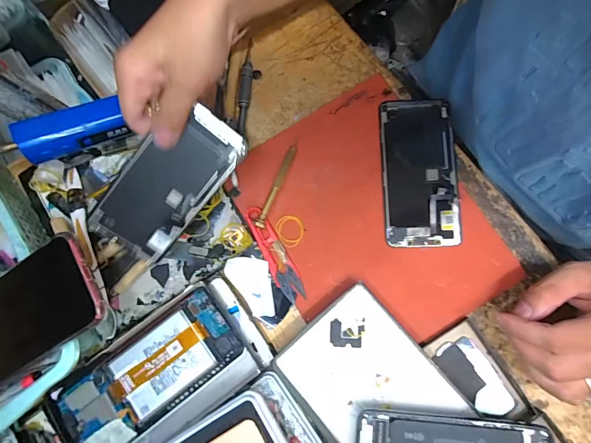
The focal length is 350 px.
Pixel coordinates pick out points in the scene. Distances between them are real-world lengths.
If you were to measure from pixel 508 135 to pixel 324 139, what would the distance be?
178 mm

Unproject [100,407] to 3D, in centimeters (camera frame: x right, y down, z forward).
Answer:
(-17.0, 16.3, 32.2)

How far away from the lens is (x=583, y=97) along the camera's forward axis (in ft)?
0.753

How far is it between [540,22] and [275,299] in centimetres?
30.3

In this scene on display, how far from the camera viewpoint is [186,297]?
13.35 inches

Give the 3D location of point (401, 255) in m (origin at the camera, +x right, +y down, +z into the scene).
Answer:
(0.105, 0.034, 0.342)

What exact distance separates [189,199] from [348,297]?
174mm

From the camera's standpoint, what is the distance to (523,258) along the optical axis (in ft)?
1.073

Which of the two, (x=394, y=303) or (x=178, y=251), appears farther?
(x=178, y=251)

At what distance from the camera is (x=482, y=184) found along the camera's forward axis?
34.6 centimetres

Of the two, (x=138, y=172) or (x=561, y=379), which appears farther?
(x=138, y=172)

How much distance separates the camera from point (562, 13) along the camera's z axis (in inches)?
8.08

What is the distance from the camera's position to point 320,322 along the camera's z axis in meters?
0.325

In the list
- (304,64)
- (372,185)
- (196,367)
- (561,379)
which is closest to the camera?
(561,379)

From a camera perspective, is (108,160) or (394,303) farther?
(108,160)

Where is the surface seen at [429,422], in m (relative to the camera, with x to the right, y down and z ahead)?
(0.109, 0.164, 0.280)

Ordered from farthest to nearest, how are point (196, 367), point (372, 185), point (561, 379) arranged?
point (372, 185), point (196, 367), point (561, 379)

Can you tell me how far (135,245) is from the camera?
351mm

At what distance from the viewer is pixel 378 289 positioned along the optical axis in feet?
1.113

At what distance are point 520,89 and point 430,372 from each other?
0.824 ft

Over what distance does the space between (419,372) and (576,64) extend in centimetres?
26.4

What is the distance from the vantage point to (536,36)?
227 millimetres

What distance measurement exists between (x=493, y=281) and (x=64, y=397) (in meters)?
0.404
